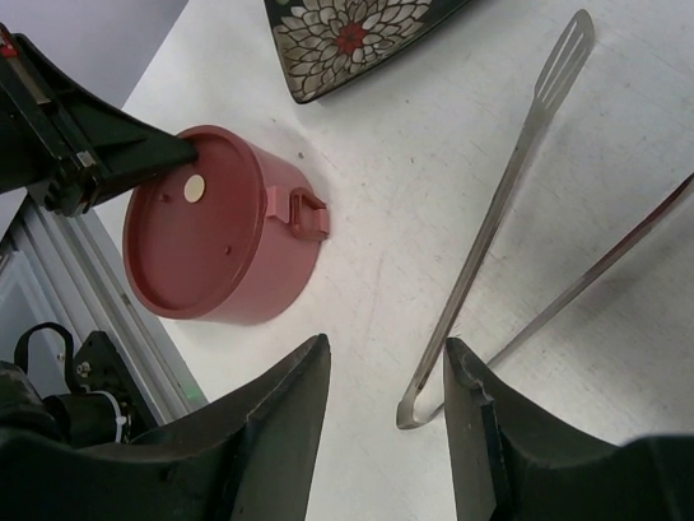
Versus the lid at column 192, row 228, is the floral plate at column 336, row 28 further right or further left in the image?

right

Which direction in the image, down or up, should the floral plate at column 336, row 28 be moved toward the lid?

down

Would a 200 millimetres advance along the gripper axis move the fingertips beyond the level of the floral plate at column 336, row 28?

no

